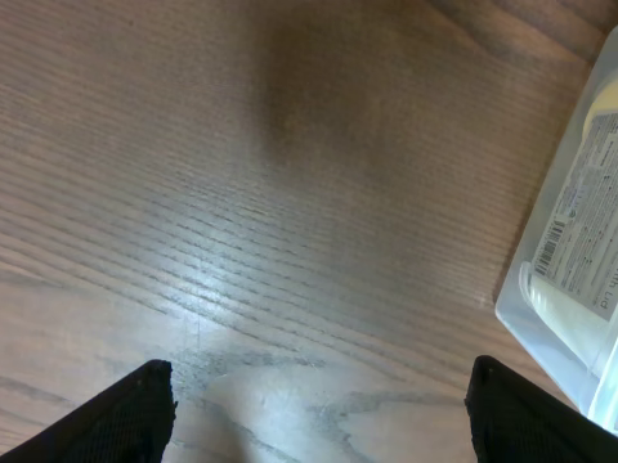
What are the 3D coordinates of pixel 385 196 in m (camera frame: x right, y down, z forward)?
(0.040, -0.018, 0.219)

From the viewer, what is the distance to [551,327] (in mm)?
177

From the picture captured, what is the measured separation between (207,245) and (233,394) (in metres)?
0.089

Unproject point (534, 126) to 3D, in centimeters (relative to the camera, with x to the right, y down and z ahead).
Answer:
(11.6, -5.4, 21.5)

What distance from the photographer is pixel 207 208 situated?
215 millimetres

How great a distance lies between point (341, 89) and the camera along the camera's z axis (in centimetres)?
20.5

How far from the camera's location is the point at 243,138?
8.17 inches

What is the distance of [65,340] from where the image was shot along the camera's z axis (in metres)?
0.227

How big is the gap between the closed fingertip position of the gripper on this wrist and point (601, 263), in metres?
0.126

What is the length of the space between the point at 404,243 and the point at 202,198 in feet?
0.355

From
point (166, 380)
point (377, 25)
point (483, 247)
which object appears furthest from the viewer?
point (483, 247)

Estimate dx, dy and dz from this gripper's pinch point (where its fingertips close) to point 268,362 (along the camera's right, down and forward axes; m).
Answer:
(-0.023, 0.039, 0.142)

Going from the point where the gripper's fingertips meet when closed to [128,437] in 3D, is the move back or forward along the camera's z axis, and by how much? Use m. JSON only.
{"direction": "back", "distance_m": 0.018}

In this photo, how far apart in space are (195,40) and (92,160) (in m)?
0.076

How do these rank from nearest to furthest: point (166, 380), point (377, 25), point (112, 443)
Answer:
point (112, 443) → point (166, 380) → point (377, 25)

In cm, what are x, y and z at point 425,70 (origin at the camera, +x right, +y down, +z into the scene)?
(5.7, -7.9, 20.5)

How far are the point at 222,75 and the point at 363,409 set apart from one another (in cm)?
20.1

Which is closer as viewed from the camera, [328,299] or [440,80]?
[440,80]

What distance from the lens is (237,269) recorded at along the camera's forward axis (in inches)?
8.78

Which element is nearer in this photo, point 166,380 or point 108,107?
point 166,380

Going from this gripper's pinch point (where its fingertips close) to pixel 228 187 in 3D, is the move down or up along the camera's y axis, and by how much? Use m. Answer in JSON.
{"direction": "up", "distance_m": 0.057}

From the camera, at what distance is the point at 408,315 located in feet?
0.772

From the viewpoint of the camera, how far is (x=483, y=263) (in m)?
0.231

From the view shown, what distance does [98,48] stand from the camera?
0.195 meters

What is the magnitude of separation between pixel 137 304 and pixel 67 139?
0.089 meters

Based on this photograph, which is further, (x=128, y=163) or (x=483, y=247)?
(x=483, y=247)

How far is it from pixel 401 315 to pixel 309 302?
0.052m
